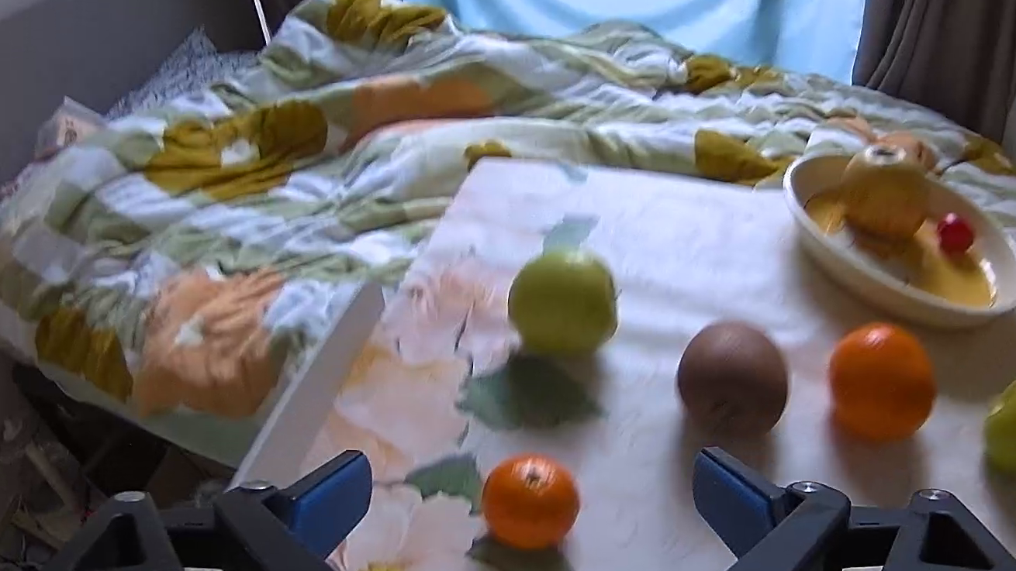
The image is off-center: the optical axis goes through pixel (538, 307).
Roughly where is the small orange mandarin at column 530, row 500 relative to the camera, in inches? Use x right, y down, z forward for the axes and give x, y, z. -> [0.0, 2.4, 7.9]
